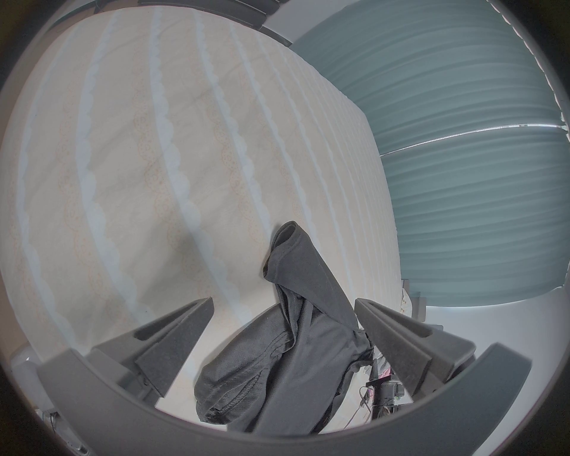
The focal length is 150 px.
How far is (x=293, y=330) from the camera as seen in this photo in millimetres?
163

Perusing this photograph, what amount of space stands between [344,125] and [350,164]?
0.173 meters

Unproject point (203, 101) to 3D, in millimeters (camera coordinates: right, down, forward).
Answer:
(-92, -145, 132)

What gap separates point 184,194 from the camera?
0.397 ft

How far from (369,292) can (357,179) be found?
350mm

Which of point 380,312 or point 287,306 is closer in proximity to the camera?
point 380,312

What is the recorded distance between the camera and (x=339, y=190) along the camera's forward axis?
0.325 metres

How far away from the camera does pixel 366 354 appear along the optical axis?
1.121ft

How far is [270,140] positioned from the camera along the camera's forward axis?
0.650 feet

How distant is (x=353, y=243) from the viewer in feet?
1.141

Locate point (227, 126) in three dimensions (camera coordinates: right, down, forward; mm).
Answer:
(-66, -118, 153)

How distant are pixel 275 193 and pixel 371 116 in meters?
1.513

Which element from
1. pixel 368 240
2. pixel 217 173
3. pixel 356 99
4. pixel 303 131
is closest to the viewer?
pixel 217 173

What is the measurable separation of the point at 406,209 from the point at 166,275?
1.634m

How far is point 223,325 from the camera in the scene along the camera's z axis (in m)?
0.131

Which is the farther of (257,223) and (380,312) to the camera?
(257,223)

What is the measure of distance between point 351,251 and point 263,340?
273mm

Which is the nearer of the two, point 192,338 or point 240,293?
point 192,338

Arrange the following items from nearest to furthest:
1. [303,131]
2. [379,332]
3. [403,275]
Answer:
[379,332], [303,131], [403,275]

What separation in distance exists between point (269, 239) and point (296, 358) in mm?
156

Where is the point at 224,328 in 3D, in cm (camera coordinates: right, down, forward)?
(-6.0, 10.1, 13.1)

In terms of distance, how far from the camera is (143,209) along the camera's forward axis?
0.315 ft

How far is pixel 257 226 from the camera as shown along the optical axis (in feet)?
0.566
